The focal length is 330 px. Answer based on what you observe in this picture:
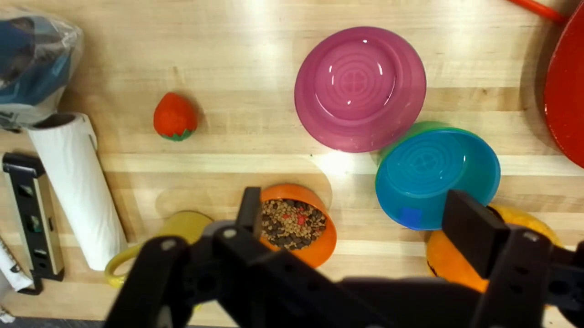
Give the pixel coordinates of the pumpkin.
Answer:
(449, 259)

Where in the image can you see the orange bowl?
[319,243]

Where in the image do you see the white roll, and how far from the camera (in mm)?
(77, 182), 389 mm

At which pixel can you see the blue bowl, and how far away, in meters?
[424, 161], 0.383 meters

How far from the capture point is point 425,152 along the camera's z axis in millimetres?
377

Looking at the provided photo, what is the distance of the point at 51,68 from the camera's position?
1.064ft

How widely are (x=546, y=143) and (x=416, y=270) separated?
232mm

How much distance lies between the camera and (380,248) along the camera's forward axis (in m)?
0.46

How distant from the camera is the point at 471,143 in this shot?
0.34 m

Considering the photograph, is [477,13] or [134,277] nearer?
[134,277]

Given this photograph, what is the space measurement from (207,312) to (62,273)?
235mm

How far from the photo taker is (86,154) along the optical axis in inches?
15.22

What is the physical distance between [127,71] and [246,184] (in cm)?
18.5

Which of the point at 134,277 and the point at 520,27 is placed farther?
the point at 520,27

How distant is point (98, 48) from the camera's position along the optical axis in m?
0.35

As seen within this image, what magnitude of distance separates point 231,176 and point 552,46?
36.3cm

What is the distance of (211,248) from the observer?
0.11m

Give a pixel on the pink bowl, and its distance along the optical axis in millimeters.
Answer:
(358, 87), 346 millimeters

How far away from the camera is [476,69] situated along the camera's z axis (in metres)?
0.34

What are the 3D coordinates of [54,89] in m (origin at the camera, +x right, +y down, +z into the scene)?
(-0.239, -0.075, 0.337)

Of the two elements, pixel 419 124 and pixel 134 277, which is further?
pixel 419 124

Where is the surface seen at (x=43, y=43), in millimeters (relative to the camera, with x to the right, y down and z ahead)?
(-235, -114, 315)
